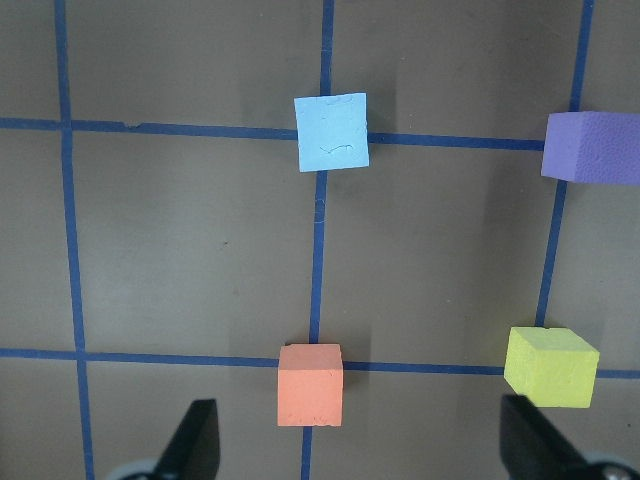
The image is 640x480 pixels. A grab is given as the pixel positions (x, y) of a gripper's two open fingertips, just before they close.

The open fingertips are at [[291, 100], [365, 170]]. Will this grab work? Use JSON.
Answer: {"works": true}

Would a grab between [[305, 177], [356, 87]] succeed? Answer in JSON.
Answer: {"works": true}

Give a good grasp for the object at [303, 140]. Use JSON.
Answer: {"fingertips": [[287, 136], [374, 130]]}

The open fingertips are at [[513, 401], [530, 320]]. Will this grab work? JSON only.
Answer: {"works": true}

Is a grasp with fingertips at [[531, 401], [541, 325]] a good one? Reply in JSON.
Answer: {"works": true}

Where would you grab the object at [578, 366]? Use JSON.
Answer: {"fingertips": [[532, 401], [547, 325]]}

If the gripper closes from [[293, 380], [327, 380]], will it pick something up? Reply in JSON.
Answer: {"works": false, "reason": "too_narrow"}

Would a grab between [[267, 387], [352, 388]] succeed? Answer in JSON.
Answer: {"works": true}

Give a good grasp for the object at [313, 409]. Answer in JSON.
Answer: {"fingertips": [[270, 382], [351, 382]]}

